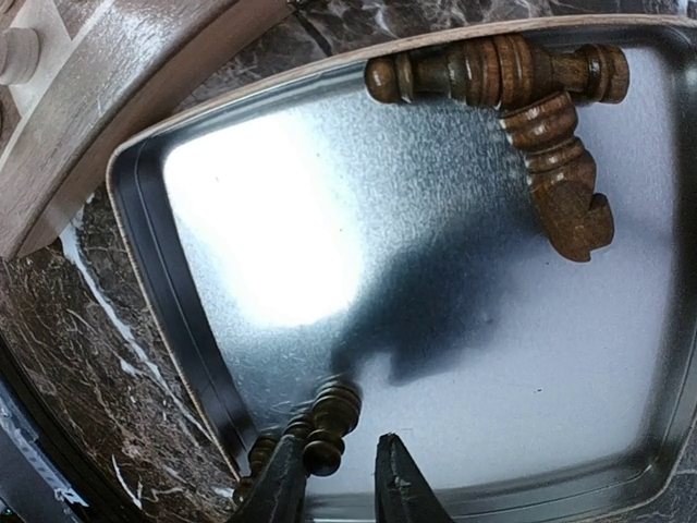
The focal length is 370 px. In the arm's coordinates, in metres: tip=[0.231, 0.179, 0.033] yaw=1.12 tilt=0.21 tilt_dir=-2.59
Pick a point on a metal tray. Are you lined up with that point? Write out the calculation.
Metal tray: at (318, 231)
Where the gripper would land: (339, 451)
Error right in the picture: about -0.009 m
Error up in the picture: about 0.056 m
Picture right, in the arm's axes = (cos(yaw), sin(yaw)) = (cos(1.12), sin(1.12)) = (0.436, 0.900)
Picture up, in the arm's axes = (-sin(yaw), cos(yaw)) = (-0.900, 0.436)
Move = error right * picture right + error up * picture up = -0.009 * (0.436, 0.900) + 0.056 * (-0.900, 0.436) = (-0.054, 0.016) m
New position = tip + move = (0.231, 0.179) + (-0.054, 0.016) = (0.177, 0.195) m
Length of the move = sqrt((-0.054)^2 + 0.016^2) = 0.056 m
Lined up (within 0.02 m)? 0.056 >= 0.02, so no
